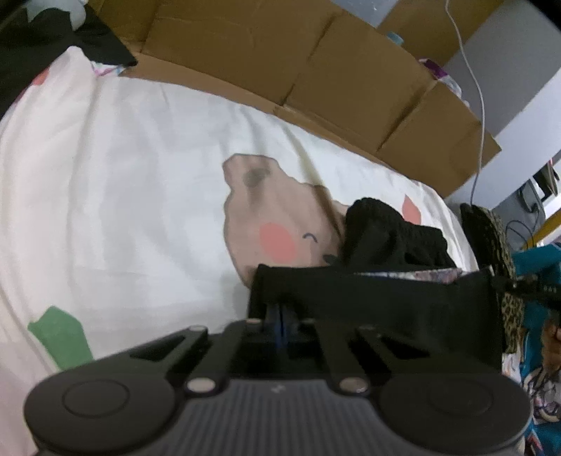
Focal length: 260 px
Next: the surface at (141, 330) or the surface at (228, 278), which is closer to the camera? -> The surface at (141, 330)
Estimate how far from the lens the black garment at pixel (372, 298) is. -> 19 cm
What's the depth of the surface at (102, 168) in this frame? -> 17 cm
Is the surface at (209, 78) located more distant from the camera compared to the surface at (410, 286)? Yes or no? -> Yes
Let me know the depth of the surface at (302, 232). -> 25 cm
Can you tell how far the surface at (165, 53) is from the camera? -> 34 cm
